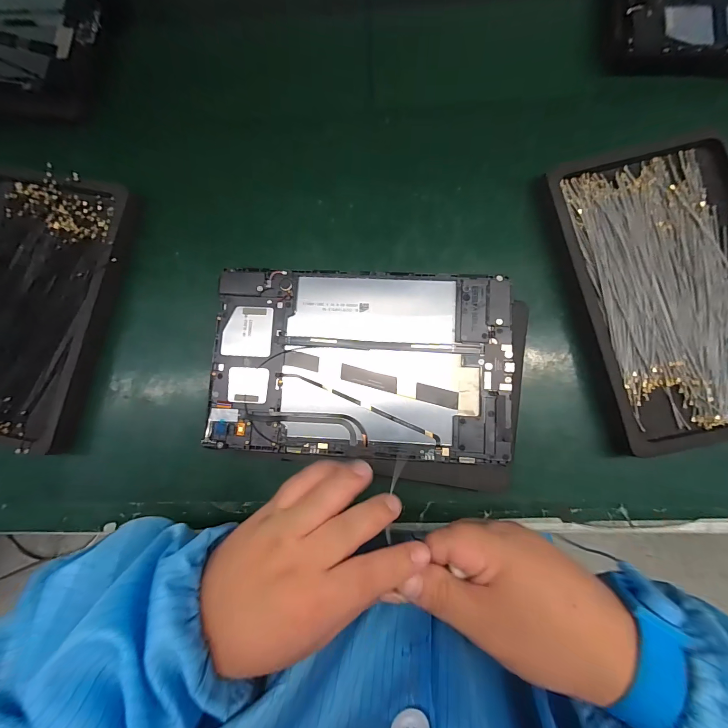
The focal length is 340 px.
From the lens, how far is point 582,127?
313mm

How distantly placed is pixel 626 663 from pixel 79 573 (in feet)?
0.839

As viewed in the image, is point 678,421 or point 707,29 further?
point 707,29

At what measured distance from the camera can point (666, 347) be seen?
270 millimetres

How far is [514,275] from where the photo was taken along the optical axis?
0.302 metres

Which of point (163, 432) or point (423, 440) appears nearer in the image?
point (423, 440)

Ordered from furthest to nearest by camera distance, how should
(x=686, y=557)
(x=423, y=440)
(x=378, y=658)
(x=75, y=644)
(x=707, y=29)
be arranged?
(x=686, y=557), (x=707, y=29), (x=423, y=440), (x=378, y=658), (x=75, y=644)

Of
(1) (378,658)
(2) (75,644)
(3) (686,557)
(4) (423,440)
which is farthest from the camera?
(3) (686,557)

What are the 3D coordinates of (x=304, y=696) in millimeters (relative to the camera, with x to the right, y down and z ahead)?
(-32, 180, 183)

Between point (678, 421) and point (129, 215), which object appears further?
point (129, 215)

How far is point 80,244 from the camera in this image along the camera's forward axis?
309 mm

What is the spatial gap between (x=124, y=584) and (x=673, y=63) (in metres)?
0.559

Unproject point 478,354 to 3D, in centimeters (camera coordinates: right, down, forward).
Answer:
(9.0, -0.8, 26.8)

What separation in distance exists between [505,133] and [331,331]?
0.829ft

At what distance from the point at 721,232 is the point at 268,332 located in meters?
0.382

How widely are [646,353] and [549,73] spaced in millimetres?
275

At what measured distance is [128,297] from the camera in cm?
31.2

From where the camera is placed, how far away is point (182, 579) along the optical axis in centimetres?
16.7

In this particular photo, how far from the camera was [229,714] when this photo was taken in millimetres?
160

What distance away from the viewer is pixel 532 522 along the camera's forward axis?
278 mm

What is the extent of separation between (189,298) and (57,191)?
0.508 feet

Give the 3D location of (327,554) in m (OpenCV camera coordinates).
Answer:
(-0.019, 0.099, 0.177)

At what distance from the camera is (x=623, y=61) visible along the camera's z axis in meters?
0.306
